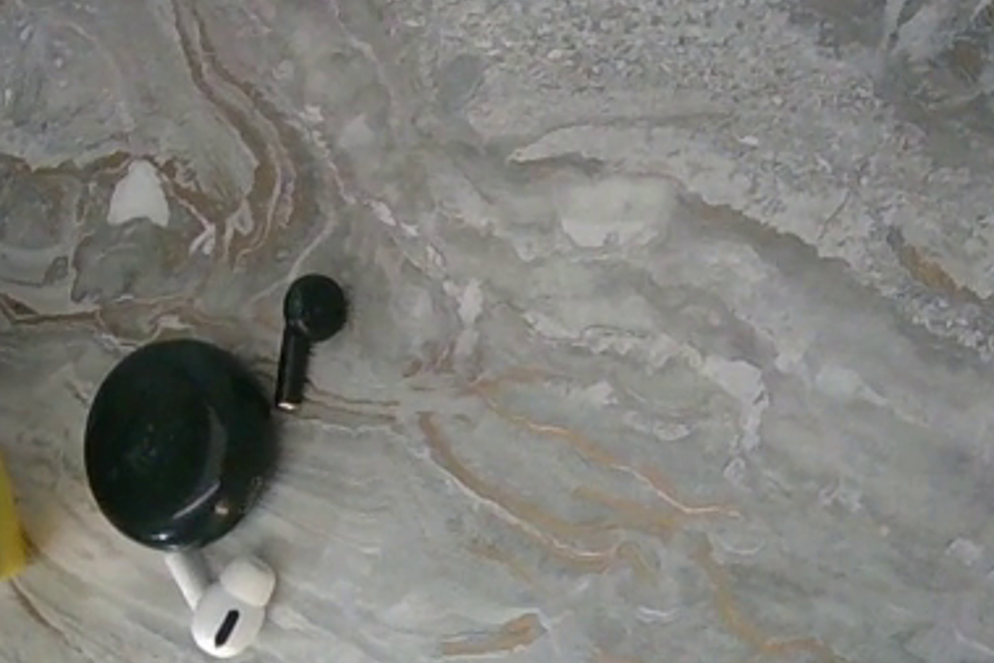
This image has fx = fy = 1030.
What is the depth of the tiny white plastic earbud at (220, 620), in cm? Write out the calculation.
Real size ≈ 1.8 cm
Opposite edges: (220, 572), (220, 656)
Size in pixels = 656 − 572 = 84 px
Depth = focal length × real size ÷ size in pixels = 1030 × 1.8 ÷ 84 = 22.1 cm
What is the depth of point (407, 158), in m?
0.236
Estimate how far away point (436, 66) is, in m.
0.236
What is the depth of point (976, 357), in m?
0.181
